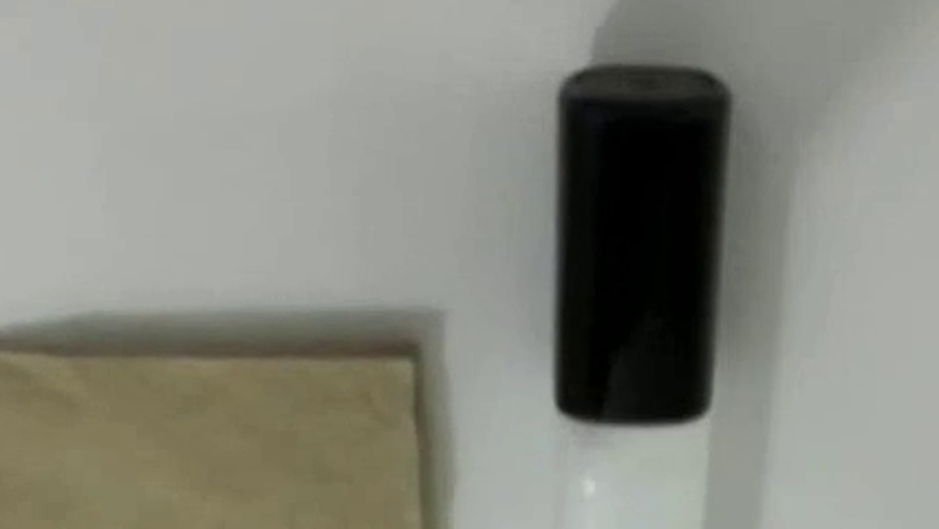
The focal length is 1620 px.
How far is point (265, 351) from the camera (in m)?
0.19
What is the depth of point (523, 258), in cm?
18.3
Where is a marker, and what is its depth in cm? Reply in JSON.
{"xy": [646, 111], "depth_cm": 16.1}
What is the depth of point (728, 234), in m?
0.18
